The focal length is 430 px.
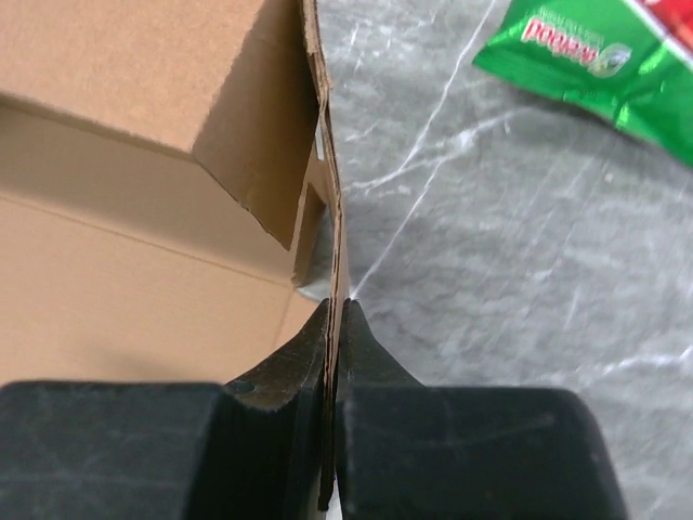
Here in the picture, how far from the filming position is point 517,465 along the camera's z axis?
1.18 inches

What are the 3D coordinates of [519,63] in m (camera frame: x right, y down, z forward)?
(0.085, -0.101, 0.219)

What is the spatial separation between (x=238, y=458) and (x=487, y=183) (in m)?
0.274

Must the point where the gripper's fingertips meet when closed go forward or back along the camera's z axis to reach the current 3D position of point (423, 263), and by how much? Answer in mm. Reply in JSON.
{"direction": "forward", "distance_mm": 128}

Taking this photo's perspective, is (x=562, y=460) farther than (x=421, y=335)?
No

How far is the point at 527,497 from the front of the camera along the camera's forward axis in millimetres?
29

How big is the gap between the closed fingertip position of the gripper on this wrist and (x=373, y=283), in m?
0.126

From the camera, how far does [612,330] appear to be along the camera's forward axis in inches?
10.81

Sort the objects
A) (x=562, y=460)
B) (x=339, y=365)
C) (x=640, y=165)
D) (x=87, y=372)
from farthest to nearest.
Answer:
(x=640, y=165) → (x=87, y=372) → (x=339, y=365) → (x=562, y=460)

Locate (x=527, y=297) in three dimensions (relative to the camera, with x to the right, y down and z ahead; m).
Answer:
(0.112, 0.026, 0.276)

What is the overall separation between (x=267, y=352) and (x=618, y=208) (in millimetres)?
252

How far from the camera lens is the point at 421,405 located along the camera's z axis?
0.033 metres

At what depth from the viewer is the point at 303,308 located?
0.267 m

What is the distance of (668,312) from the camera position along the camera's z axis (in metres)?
0.277

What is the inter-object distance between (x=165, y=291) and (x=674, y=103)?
32.2 centimetres

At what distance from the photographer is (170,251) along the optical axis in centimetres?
27.5

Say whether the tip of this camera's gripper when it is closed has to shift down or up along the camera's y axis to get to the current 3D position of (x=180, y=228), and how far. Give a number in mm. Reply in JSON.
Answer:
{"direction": "up", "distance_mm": 38}

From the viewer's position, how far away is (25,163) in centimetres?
28.6

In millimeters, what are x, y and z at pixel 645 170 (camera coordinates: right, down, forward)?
(200, -60, 290)

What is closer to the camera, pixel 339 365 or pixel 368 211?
pixel 339 365

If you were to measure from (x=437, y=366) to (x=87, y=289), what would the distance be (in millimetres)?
228

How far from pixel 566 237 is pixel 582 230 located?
0.012 meters

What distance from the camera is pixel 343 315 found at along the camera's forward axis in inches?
4.92

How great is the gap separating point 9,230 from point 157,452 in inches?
12.73

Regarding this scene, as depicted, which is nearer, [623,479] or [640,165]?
[623,479]

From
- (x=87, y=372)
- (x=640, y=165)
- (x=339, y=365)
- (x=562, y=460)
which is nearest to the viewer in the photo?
(x=562, y=460)

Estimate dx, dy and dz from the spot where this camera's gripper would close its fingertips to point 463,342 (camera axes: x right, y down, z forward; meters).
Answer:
(0.075, 0.036, 0.121)
